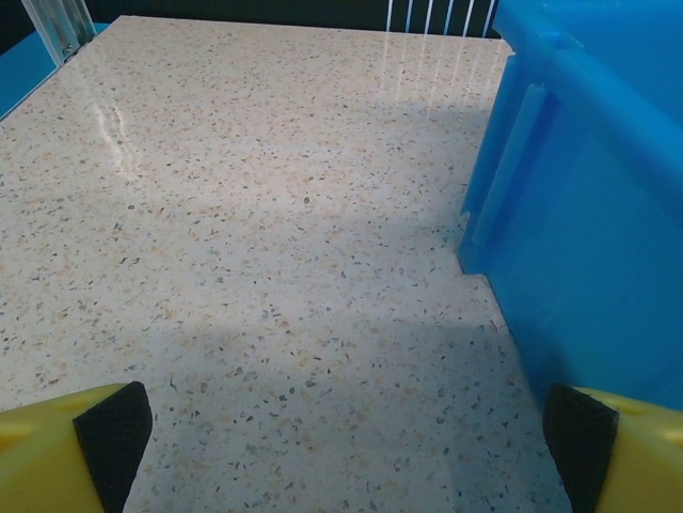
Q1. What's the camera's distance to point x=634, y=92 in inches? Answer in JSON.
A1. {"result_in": 4}

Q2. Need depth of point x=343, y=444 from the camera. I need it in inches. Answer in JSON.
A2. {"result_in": 6}

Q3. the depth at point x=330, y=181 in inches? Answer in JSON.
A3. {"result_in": 10}

